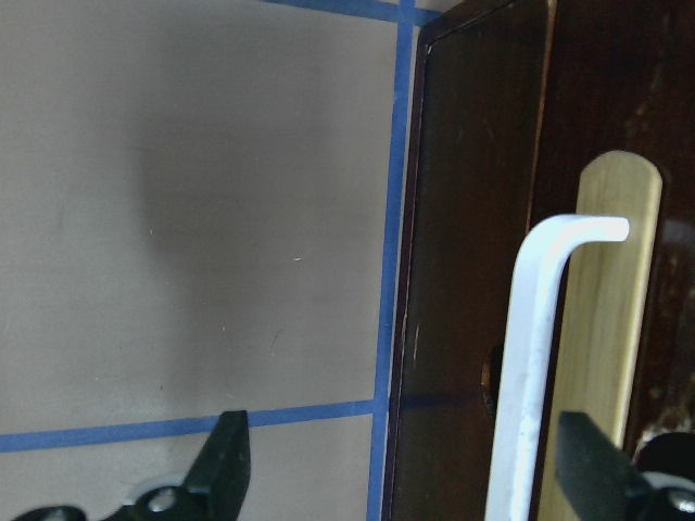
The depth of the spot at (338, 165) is 307 millimeters.
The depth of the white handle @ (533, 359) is 164 millimeters.
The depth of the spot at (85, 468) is 292 millimeters.
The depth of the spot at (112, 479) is 298 millimeters.
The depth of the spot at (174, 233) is 287 millimeters.
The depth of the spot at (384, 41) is 300 millimeters.
